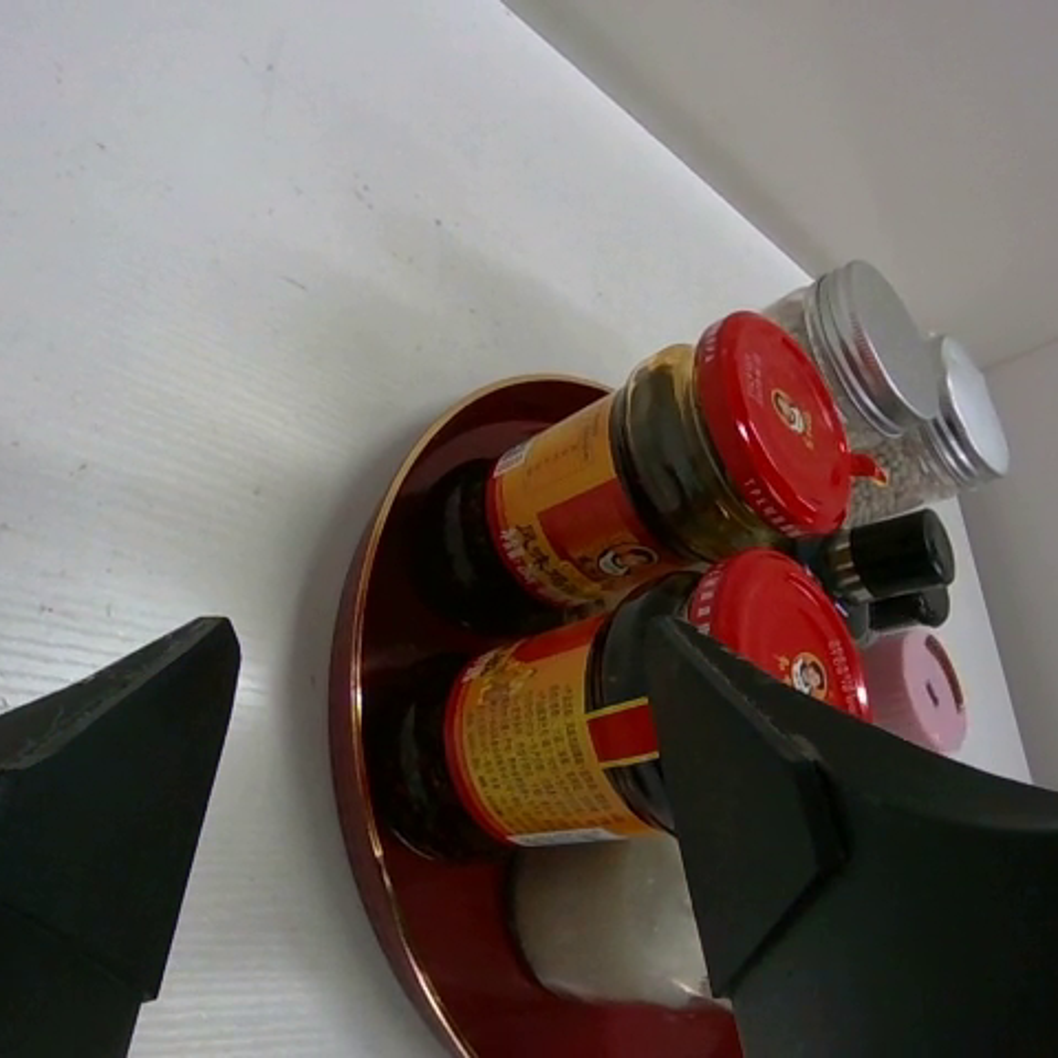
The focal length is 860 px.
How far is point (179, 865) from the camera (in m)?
0.121
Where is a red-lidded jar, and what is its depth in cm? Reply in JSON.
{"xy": [521, 748], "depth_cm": 21.6}
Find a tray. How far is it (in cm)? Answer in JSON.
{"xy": [439, 915], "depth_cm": 26.9}
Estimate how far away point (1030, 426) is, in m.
0.823
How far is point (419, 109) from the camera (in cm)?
40.6
